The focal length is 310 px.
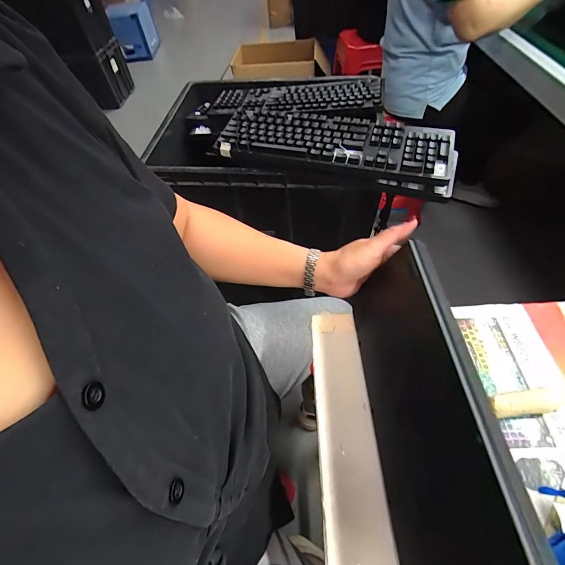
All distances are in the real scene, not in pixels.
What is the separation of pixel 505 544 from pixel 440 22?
1283 millimetres

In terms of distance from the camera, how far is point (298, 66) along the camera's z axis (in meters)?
1.879

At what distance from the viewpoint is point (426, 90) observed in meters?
1.047

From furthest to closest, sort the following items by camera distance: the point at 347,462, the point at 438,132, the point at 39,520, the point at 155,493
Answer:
1. the point at 438,132
2. the point at 347,462
3. the point at 155,493
4. the point at 39,520

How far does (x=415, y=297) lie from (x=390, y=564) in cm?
28.1

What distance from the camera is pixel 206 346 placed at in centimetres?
22.2

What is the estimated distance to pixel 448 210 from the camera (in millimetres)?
1677

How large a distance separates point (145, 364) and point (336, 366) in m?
0.296

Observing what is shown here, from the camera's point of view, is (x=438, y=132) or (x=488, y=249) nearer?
(x=438, y=132)

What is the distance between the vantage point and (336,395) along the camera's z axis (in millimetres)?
399

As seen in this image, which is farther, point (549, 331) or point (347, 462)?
point (549, 331)

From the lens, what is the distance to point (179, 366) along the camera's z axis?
19.5 cm

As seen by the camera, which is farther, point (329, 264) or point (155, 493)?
point (329, 264)

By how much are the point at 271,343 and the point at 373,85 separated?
26.64 inches

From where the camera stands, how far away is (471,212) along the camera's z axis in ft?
5.234

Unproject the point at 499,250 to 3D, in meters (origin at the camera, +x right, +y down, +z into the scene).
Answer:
(1.145, -0.167, 1.643)

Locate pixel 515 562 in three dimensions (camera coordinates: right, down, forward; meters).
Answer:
(0.238, 0.286, 0.318)

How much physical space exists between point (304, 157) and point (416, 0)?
84.1 centimetres

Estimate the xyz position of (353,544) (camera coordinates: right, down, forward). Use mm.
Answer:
(70, 260, 309)

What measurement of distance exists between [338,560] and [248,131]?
67.5 cm

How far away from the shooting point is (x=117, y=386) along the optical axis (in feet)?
0.513

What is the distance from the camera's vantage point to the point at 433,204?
5.505 ft

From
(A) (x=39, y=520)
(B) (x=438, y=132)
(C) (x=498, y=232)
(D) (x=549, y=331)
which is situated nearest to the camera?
(A) (x=39, y=520)
